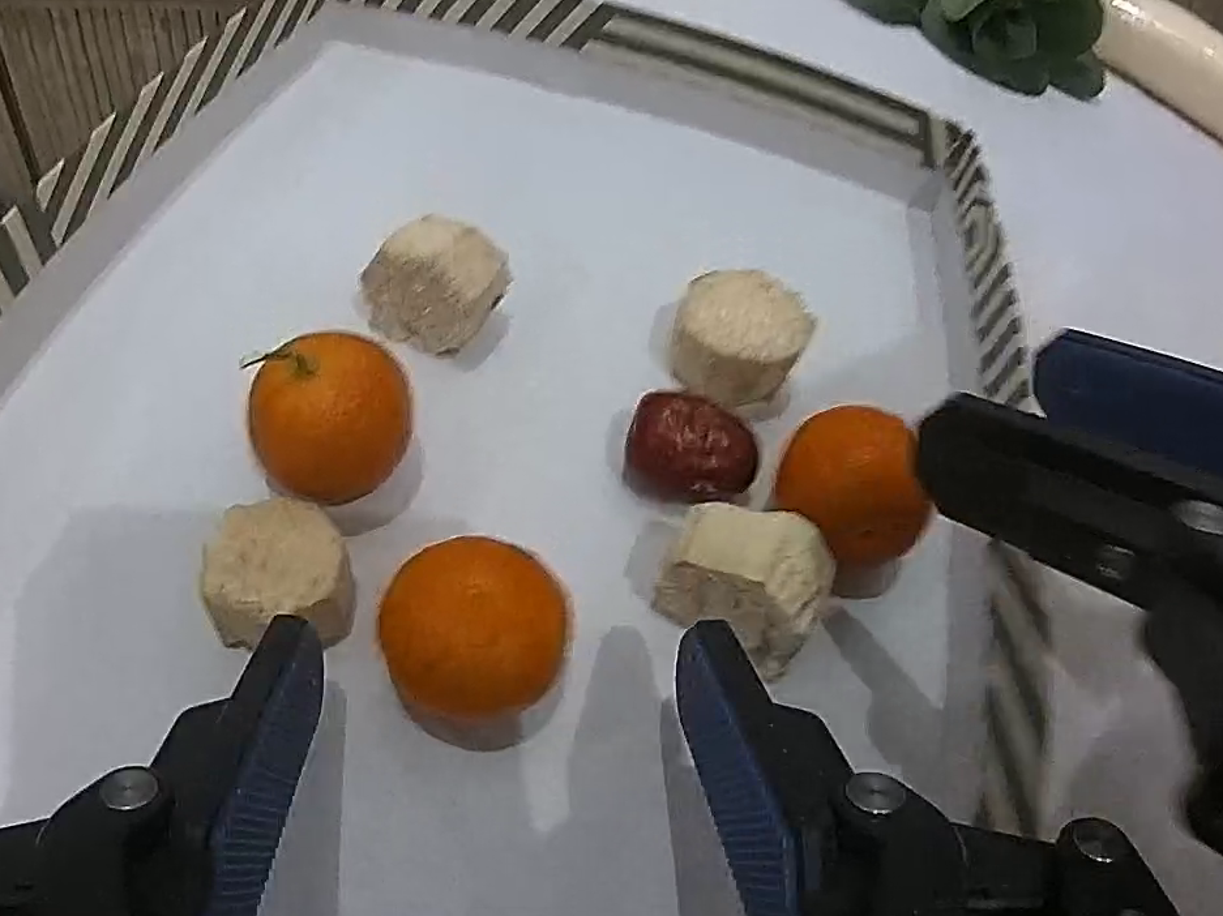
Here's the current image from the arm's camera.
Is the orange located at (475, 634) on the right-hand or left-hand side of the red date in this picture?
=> Left
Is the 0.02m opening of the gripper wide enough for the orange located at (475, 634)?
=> No
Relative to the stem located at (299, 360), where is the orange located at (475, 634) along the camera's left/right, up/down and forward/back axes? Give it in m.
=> 0.031m to the right, then 0.043m down, then 0.019m back
